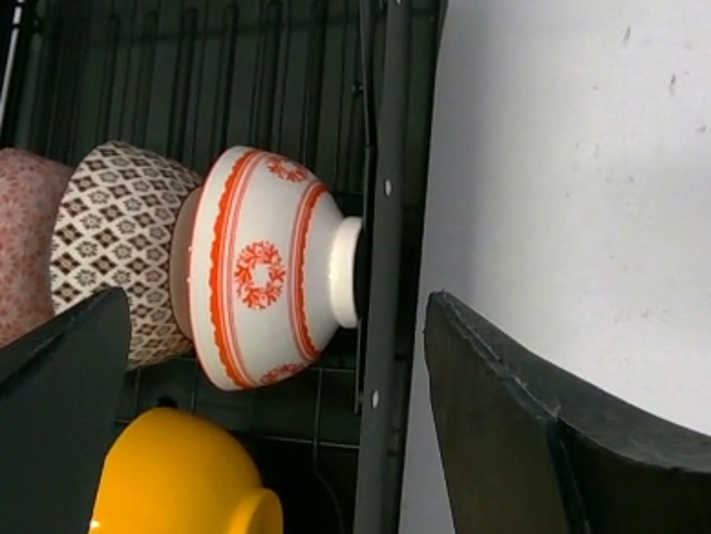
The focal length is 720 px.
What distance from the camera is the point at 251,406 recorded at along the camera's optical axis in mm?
406

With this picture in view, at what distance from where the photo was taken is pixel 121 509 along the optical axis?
289 mm

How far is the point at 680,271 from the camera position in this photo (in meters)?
0.374

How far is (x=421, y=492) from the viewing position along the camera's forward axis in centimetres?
39.8

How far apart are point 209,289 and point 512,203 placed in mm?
191

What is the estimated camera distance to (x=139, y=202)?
314 millimetres

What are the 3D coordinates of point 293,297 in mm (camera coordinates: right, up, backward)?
(-26, -12, -294)

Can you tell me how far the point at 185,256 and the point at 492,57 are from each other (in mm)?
225

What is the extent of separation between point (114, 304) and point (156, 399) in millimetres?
307

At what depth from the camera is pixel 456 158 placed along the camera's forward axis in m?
0.415

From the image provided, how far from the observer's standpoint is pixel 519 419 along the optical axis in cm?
8.5

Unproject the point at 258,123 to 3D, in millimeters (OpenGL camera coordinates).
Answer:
(-58, 86, -423)

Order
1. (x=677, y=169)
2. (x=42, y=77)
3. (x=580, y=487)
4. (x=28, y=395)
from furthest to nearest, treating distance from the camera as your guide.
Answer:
(x=42, y=77)
(x=677, y=169)
(x=28, y=395)
(x=580, y=487)

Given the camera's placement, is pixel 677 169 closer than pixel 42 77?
Yes

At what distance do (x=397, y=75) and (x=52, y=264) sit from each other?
0.183m

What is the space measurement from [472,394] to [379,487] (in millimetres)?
239

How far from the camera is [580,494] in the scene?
0.068 metres

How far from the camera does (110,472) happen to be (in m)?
0.297

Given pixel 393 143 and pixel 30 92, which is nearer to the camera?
pixel 393 143

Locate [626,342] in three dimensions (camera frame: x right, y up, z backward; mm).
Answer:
(136, -38, -377)

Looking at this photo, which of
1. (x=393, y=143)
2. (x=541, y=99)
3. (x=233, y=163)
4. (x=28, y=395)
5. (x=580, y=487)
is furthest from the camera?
(x=541, y=99)

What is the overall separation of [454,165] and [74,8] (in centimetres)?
28.3

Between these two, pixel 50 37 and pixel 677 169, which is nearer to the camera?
pixel 677 169
